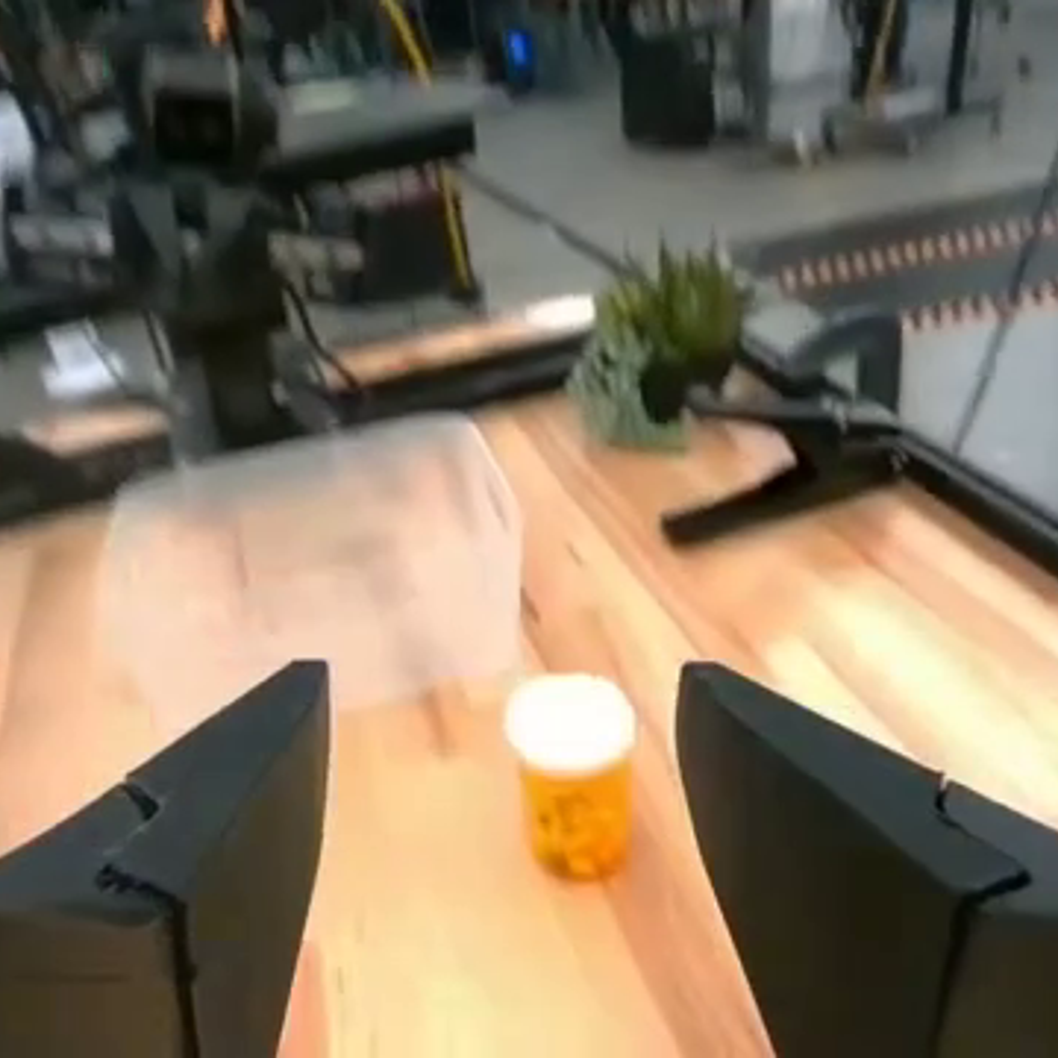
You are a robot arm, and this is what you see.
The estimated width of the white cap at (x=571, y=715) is 1.8 inches.
